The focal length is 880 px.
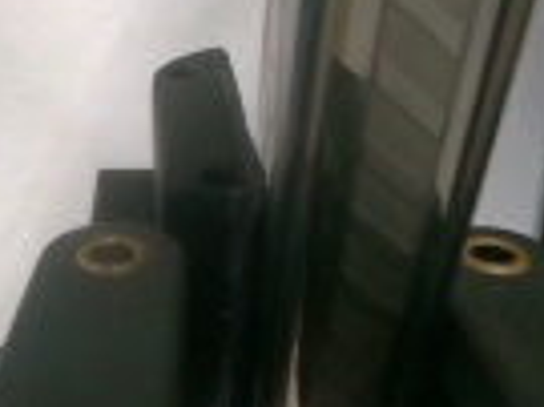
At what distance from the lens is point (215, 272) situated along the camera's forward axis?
0.288ft

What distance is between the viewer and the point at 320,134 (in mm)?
66

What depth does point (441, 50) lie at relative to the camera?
0.06 metres

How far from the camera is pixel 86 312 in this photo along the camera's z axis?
0.238 ft

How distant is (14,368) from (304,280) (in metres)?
0.03

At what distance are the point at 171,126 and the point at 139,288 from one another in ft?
0.09

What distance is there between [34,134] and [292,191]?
11.8 centimetres

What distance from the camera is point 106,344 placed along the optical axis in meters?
0.07

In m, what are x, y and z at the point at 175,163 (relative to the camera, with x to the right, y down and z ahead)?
(-0.010, -0.004, 0.091)

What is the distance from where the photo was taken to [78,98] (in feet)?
0.60

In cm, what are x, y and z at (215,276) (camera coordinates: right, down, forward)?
(-0.6, 0.7, 8.8)

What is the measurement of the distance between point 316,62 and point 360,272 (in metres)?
0.02

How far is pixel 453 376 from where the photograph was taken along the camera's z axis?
0.08 metres

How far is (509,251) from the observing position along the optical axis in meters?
0.09

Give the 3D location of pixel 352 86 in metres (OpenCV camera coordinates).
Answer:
(0.006, -0.008, 0.063)

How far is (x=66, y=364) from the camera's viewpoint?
66 millimetres
